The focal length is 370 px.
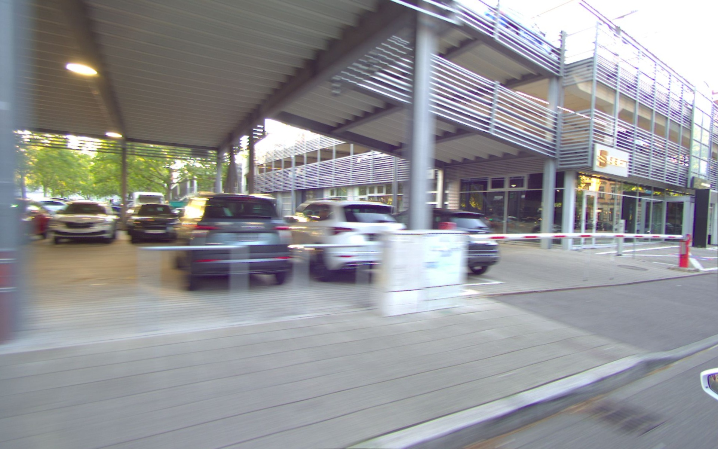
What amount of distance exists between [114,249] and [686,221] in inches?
1109

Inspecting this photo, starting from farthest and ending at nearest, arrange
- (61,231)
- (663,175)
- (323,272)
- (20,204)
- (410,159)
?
(663,175) → (61,231) → (323,272) → (410,159) → (20,204)

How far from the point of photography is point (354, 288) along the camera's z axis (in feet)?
21.2

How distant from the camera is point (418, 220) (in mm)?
6142

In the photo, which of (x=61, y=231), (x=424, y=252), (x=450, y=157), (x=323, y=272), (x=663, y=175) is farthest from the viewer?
(x=663, y=175)

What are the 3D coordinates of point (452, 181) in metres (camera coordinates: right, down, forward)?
(4.97, -2.40, 20.19)

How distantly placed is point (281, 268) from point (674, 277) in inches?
392

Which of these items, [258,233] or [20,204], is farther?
[258,233]

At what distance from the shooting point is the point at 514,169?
17173 mm

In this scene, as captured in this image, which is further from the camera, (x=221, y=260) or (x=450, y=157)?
(x=450, y=157)

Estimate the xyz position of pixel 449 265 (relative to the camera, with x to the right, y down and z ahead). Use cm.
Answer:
(131, 55, 548)

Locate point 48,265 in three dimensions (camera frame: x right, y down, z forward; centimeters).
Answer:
(-657, 78, 772)

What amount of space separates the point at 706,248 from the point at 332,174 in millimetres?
23137

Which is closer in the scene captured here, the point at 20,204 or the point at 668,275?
the point at 20,204

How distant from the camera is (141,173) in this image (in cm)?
4228

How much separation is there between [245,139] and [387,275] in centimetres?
1550

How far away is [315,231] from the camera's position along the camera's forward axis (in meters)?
7.25

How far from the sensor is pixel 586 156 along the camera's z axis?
14.3 meters

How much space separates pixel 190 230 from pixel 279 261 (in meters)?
1.42

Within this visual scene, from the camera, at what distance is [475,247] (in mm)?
7766

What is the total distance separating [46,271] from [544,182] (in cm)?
1619

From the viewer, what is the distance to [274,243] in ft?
20.1

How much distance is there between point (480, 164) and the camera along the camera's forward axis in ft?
61.3
